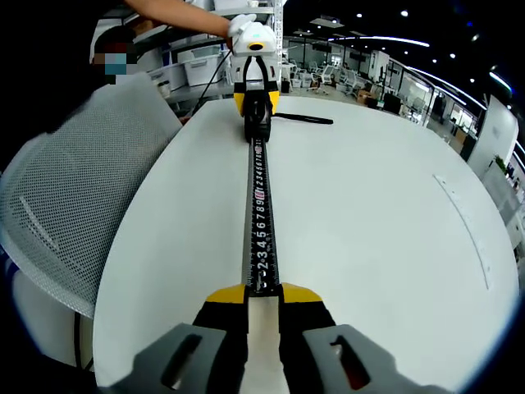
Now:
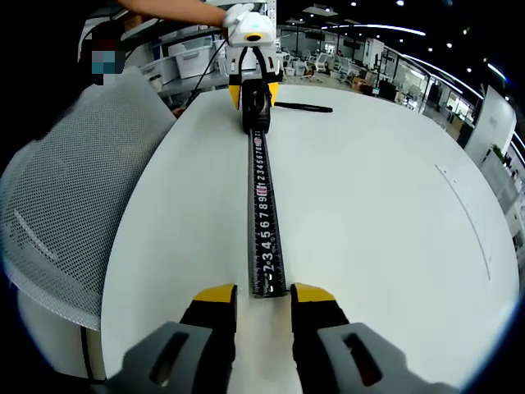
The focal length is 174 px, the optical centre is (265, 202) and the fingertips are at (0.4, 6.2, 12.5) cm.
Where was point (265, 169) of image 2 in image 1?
[263, 176]
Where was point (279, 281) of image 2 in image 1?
[273, 278]
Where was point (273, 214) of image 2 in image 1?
[269, 217]
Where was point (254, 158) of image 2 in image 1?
[254, 164]
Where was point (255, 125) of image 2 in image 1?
[256, 134]
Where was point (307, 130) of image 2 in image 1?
[307, 141]
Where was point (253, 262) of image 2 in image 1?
[248, 259]
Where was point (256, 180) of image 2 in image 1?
[255, 185]
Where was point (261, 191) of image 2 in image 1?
[259, 195]
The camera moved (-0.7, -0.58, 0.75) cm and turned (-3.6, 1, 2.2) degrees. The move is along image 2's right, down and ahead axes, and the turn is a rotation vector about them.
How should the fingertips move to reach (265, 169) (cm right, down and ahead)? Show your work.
Same point in image 1: (263, 176)
Lens distortion: small
With the camera's turn undone = (263, 176) rotated by (3.6, -1, -2.2) degrees = (259, 165)
Shift in x = 259 - 265 = -6 px, too small to triangulate
Estimated depth ≈ 20.4 cm
Right of the camera = (x - centre x) * depth / focal length = (265 - 265) * 20.4 / 174 = 0.0 cm
Down from the camera = (y - centre y) * depth / focal length = (169 - 202) * 20.4 / 174 = -3.9 cm
From the fingertips = (right, down, depth) - fingertips = (0.0, -3.9, 20.4) - (0.4, 6.2, 12.5) = (-0.4, -10.1, 7.9) cm
Would the fingertips close on that exact spot? no
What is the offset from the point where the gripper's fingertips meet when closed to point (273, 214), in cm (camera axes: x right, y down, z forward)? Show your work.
Same point in image 1: (269, 217)
Lens distortion: small
With the camera's turn undone = (269, 217) rotated by (3.6, -1, -2.2) degrees = (266, 206)
Shift in y = 206 - 214 = -8 px, too small to triangulate
Estimated depth ≈ 16.4 cm
Right of the camera = (x - centre x) * depth / focal length = (273 - 265) * 16.4 / 174 = 0.8 cm
Down from the camera = (y - centre y) * depth / focal length = (214 - 202) * 16.4 / 174 = 1.1 cm
From the fingertips = (right, down, depth) - fingertips = (0.8, 1.1, 16.4) - (0.4, 6.2, 12.5) = (0.4, -5.1, 3.9) cm
Would the fingertips close on that exact spot? no
